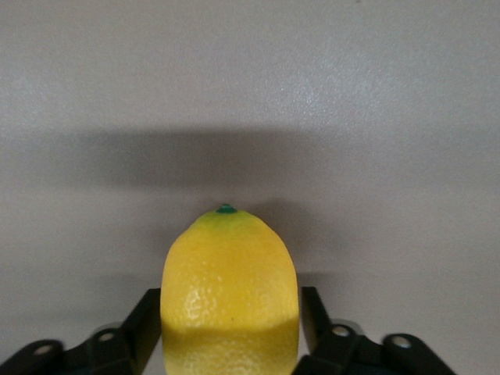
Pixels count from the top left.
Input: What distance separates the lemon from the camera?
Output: 11.0 cm from the camera.
